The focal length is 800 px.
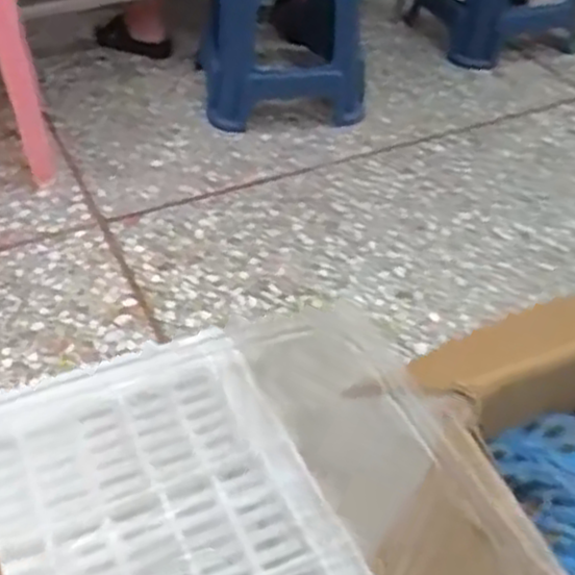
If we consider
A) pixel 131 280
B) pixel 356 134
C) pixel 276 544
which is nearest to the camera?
pixel 276 544

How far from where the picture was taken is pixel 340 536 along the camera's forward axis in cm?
59.8

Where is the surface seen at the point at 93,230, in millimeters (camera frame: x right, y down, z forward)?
(-364, -106, 1459)

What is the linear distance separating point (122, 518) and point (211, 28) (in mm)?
1361

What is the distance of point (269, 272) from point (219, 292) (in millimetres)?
111

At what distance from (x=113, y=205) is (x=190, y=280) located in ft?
0.867

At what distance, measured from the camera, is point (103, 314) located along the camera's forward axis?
130.8cm

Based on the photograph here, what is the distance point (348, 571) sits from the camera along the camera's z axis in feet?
1.874

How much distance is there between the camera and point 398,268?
4.684 ft

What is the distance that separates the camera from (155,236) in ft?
4.773

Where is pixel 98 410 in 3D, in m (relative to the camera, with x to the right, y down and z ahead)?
(-0.161, 0.105, 0.668)

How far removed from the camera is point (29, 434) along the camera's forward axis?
2.144 ft

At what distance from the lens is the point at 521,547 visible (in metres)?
0.446

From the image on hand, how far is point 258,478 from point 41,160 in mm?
1033

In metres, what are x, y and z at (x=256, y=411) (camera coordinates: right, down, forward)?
(-0.026, 0.102, 0.666)

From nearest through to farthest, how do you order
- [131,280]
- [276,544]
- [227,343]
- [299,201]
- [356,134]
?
[276,544] → [227,343] → [131,280] → [299,201] → [356,134]

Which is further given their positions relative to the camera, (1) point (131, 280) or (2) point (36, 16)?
(2) point (36, 16)

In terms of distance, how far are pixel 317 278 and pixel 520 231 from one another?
394 millimetres

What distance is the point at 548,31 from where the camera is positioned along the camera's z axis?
213.5 cm

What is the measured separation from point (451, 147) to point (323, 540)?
1309 millimetres

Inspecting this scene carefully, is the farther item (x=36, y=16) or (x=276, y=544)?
(x=36, y=16)

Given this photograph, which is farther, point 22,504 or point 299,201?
point 299,201

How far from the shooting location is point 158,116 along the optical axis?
175.7 cm
